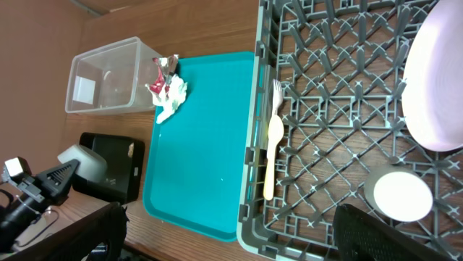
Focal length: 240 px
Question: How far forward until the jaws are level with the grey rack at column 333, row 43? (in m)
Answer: 0.389

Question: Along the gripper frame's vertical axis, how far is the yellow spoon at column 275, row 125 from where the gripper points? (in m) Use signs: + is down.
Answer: 0.101

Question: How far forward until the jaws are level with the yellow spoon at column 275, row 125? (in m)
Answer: 0.321

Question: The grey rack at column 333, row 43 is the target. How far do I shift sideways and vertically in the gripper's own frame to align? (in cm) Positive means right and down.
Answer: 19.1, -3.5

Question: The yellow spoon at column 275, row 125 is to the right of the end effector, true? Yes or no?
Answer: Yes.

